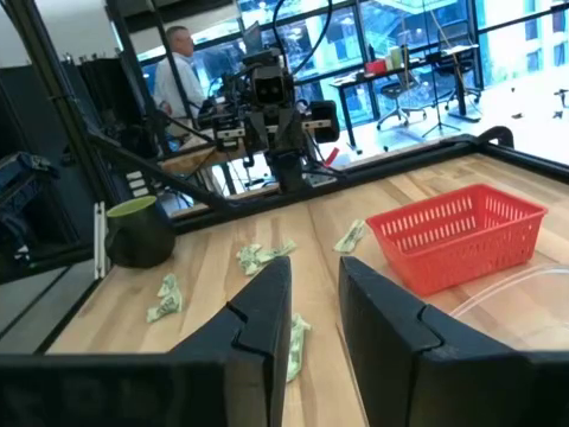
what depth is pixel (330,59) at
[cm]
380.6 centimetres

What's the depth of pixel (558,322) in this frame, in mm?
310 millimetres

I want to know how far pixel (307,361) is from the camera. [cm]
34.8 centimetres

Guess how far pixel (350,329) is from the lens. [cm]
9.5 centimetres

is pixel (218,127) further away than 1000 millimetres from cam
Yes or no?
no

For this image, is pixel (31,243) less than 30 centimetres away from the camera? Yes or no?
no

